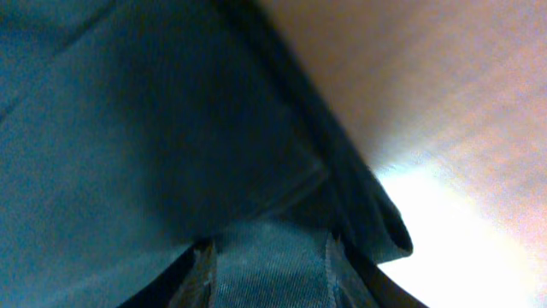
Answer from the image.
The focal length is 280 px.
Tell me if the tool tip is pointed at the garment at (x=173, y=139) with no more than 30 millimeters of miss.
no
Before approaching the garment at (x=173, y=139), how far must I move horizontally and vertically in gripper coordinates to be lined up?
left by 30 millimeters / up by 39 millimeters
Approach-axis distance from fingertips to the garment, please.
8 millimeters
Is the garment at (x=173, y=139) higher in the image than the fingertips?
yes
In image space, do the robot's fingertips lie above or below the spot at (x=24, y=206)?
below
